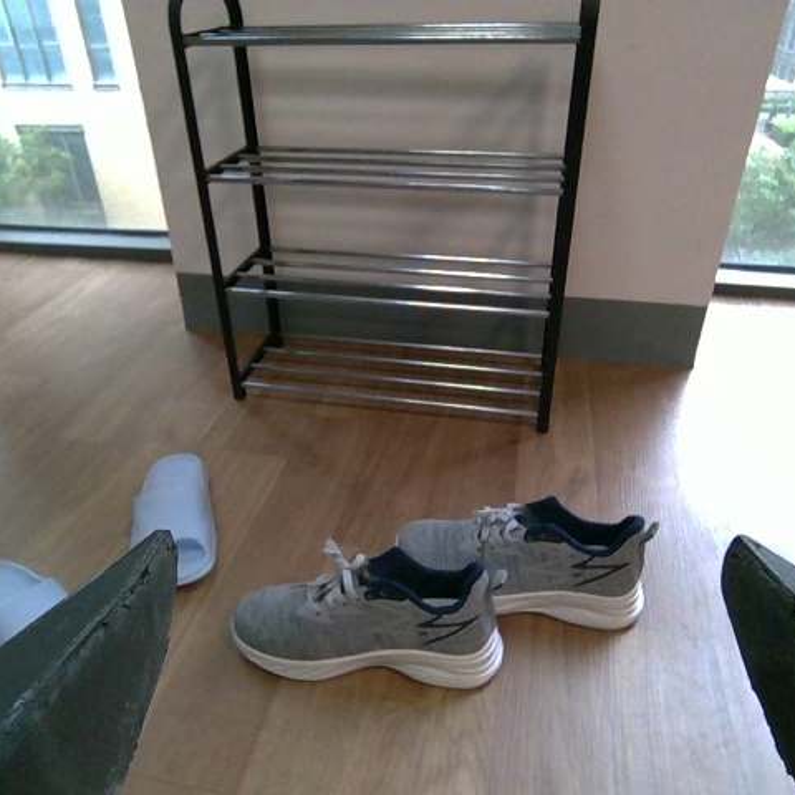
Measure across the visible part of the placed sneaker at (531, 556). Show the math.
True size ≈ 26.1 cm
Edges: (399, 537), (641, 572)
Apparent size = √((641 − 399)² + (572 − 537)²) = 245 px
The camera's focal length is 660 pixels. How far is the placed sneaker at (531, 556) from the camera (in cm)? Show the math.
Distance from the camera = focal length × true size / apparent size = 660 × 26.1 / 245 = 70.3 cm
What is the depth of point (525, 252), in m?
1.098
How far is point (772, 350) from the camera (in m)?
1.227
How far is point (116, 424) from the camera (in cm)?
101.4
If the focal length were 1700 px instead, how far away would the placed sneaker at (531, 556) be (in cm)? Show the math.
Distance from the camera = focal length × true size / apparent size = 1700 × 26.1 / 245 = 181.1 cm
